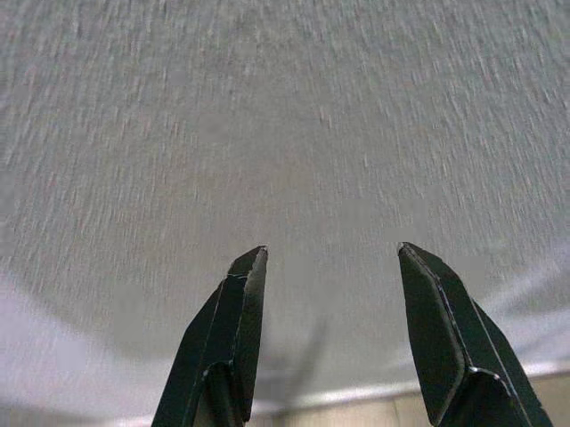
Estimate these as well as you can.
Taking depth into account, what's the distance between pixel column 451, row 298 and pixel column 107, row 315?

21.0 cm.

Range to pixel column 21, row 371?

29.4 cm.

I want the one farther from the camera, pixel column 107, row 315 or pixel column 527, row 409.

Pixel column 107, row 315.

